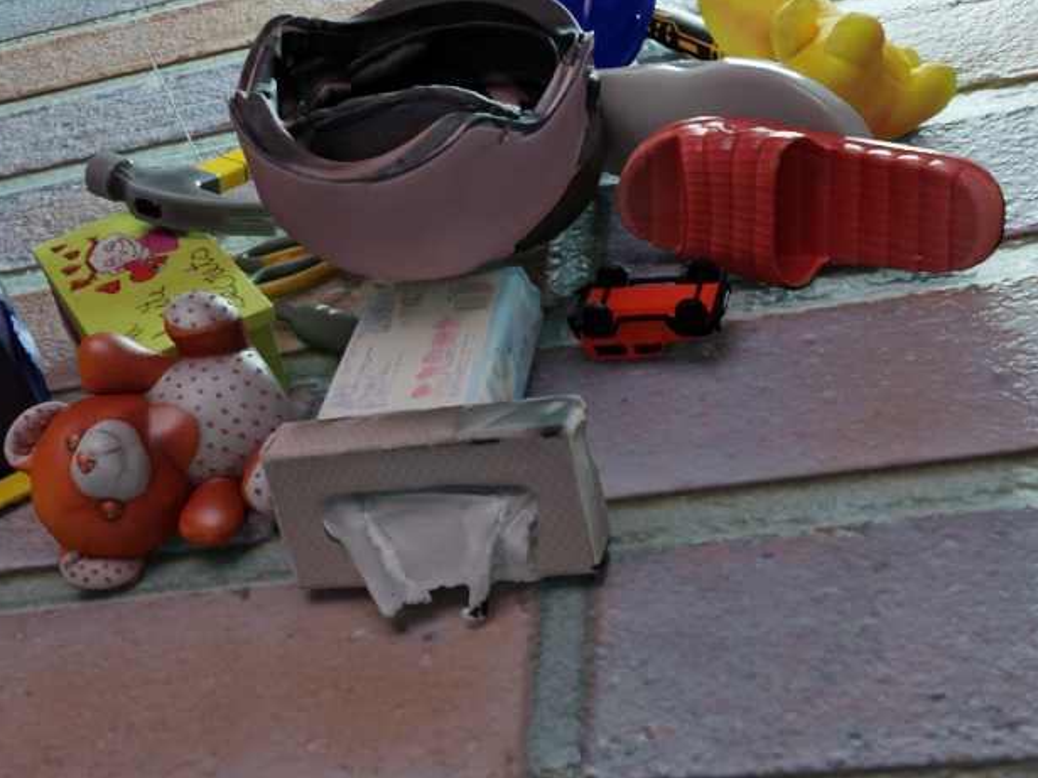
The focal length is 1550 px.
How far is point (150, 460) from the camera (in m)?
0.913
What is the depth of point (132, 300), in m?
1.076
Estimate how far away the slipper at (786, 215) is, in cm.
96.7
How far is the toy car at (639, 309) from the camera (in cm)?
96.4
